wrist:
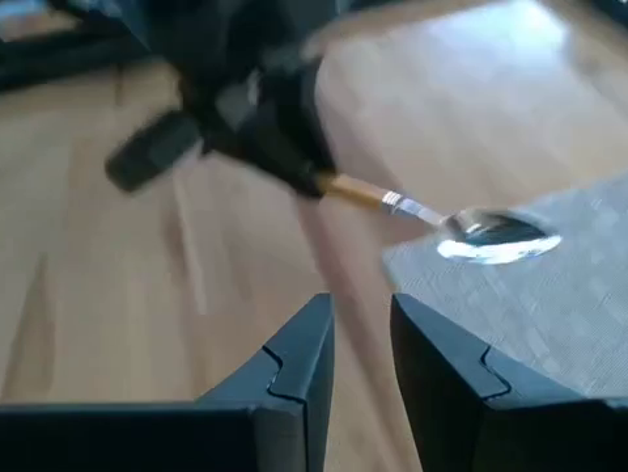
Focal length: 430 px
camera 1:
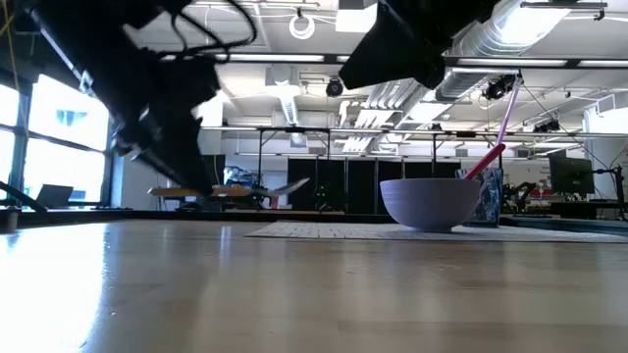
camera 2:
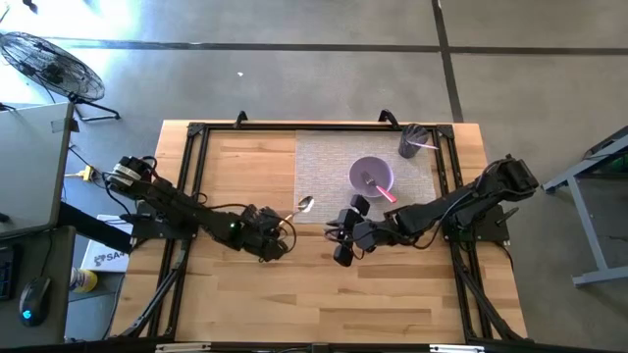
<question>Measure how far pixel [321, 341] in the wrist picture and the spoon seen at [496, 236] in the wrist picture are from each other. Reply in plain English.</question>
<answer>roughly 10.4 inches</answer>
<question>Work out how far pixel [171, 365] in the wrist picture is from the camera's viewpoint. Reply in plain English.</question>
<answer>It's about 10.5 inches away.</answer>
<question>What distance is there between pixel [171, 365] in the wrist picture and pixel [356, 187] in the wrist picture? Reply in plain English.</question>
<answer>Around 6.3 inches, point to point.</answer>
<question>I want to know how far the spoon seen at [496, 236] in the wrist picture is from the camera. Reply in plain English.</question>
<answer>12.0 inches from the camera.</answer>
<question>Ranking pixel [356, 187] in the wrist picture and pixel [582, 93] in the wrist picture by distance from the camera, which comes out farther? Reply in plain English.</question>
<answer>My answer is pixel [582, 93] in the wrist picture.</answer>
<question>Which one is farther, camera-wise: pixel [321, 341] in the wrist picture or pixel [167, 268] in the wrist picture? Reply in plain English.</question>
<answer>The more distant is pixel [167, 268] in the wrist picture.</answer>
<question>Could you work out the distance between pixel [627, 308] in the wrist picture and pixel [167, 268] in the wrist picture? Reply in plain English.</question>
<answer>Close to 12.4 inches.</answer>
